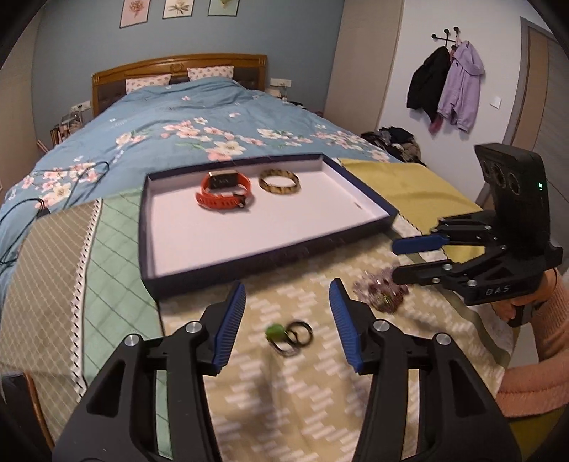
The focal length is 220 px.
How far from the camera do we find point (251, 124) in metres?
0.928

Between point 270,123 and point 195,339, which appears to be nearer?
point 195,339

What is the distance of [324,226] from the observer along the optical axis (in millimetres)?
267

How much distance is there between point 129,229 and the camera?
0.212 meters

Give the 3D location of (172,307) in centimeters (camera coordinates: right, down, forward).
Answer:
(-9.6, 6.6, 15.7)

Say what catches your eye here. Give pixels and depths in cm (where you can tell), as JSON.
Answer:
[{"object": "lilac jacket", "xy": [460, 85]}, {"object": "cloth", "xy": [320, 390], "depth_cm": 12.4}, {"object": "rings", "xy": [290, 334]}, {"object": "blue floral duvet", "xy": [185, 131], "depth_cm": 61.3}]

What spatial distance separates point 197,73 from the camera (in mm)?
1487

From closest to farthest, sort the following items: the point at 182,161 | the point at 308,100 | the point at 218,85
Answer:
the point at 182,161 → the point at 218,85 → the point at 308,100

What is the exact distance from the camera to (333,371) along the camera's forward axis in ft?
0.451

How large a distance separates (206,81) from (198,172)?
69.55 inches

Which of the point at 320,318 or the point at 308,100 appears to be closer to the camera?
the point at 320,318

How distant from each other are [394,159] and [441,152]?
3.139 ft

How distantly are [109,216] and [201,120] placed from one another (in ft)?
2.402

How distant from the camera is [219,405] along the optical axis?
0.347ft

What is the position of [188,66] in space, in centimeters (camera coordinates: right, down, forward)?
(-93.3, -153.8, 148.3)

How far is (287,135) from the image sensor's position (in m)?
0.871

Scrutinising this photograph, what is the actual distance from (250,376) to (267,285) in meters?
0.085

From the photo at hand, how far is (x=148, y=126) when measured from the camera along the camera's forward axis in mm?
646
